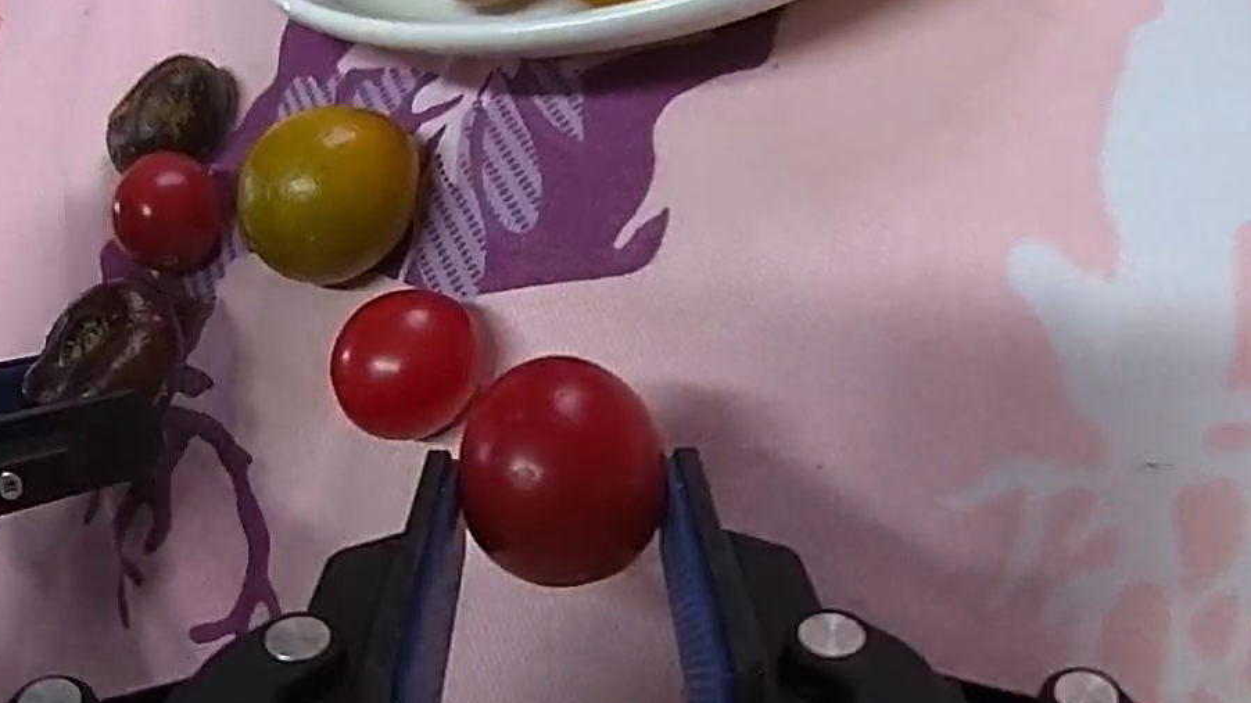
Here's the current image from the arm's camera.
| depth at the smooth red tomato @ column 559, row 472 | 11 cm |
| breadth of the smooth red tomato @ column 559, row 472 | 3 cm |
